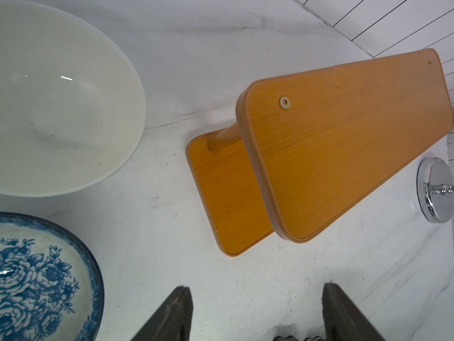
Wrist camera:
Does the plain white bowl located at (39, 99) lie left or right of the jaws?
left
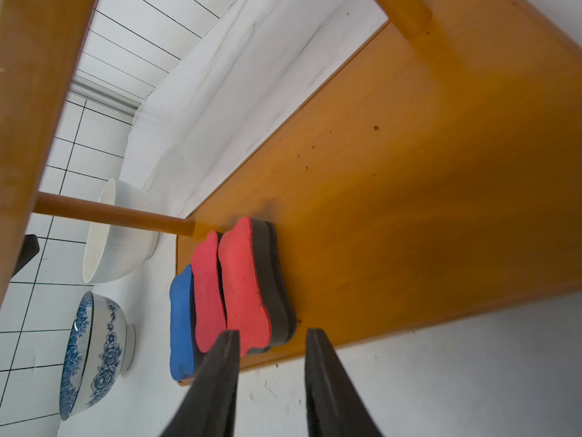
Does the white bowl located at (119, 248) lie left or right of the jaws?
left
